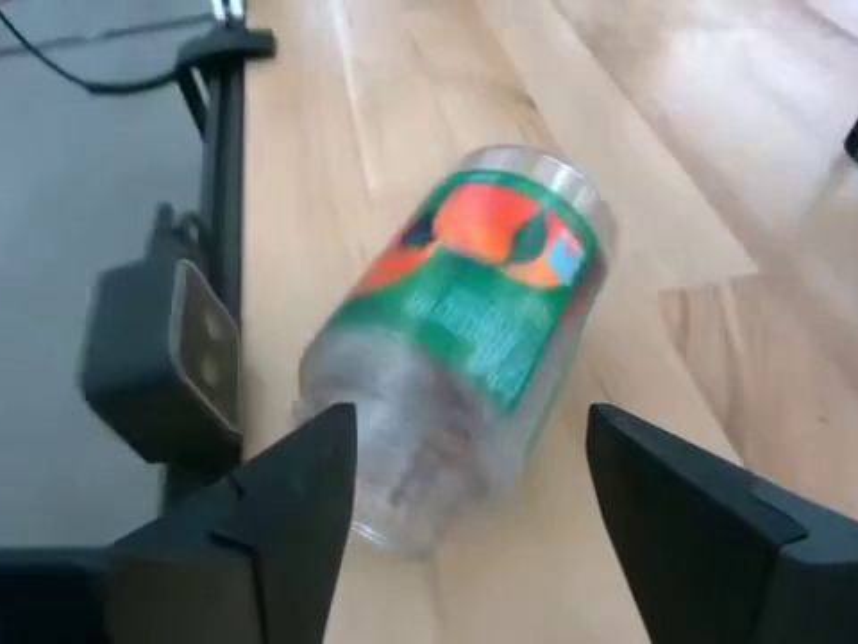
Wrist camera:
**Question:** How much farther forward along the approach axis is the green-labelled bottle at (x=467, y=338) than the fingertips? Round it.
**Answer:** 3 cm.

